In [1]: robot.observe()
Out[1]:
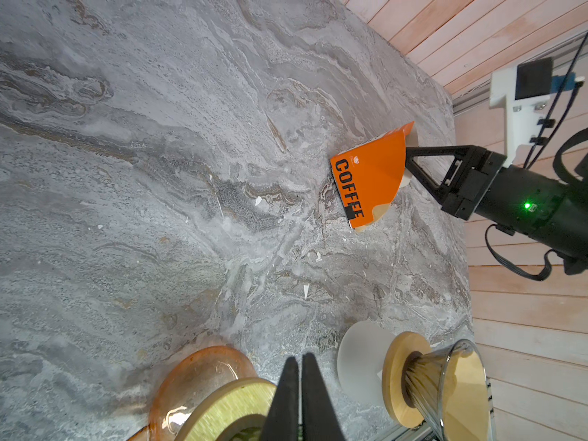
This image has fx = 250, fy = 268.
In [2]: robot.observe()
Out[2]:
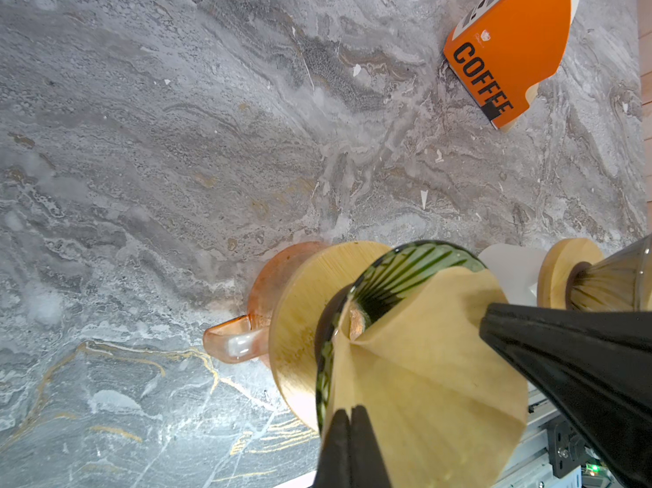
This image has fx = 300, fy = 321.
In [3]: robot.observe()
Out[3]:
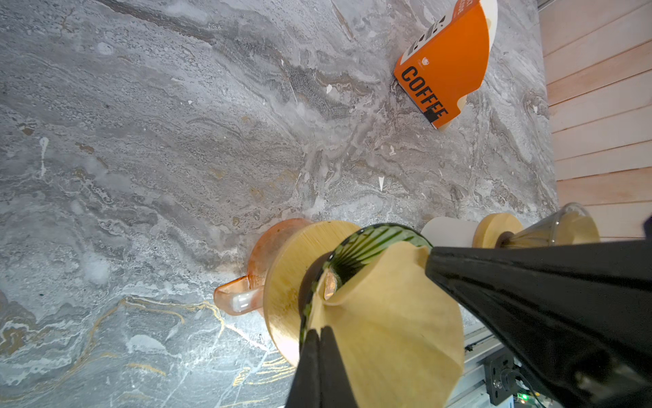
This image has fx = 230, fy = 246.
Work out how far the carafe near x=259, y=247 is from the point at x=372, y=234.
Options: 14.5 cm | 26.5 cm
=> 14.5 cm
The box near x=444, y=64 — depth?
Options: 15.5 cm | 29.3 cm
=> 29.3 cm
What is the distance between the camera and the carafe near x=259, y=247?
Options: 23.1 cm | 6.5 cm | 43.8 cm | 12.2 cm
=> 23.1 cm
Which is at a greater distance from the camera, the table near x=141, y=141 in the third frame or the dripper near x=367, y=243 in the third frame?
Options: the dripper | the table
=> the table
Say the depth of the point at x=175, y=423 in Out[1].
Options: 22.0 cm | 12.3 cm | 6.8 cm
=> 22.0 cm
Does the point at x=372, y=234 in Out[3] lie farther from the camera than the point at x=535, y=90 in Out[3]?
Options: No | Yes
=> No
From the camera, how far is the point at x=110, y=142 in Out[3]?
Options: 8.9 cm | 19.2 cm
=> 19.2 cm
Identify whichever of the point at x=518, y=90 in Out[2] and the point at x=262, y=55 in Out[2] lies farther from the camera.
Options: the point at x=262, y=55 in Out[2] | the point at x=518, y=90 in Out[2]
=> the point at x=518, y=90 in Out[2]
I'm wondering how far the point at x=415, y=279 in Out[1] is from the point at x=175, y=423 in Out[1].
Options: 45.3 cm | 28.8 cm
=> 45.3 cm
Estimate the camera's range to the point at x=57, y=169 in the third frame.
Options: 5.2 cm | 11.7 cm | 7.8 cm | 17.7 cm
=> 17.7 cm
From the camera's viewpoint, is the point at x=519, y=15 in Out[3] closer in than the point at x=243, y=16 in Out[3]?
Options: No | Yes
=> No
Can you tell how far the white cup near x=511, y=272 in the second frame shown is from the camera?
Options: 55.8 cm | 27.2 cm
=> 27.2 cm
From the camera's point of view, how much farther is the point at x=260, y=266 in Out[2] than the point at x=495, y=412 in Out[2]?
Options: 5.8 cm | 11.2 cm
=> 11.2 cm
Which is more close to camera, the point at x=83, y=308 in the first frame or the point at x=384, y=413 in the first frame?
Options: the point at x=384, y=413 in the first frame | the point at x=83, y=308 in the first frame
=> the point at x=83, y=308 in the first frame
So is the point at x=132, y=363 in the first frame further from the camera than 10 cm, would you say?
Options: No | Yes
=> Yes
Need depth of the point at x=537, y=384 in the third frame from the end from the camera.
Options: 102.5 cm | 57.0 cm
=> 57.0 cm
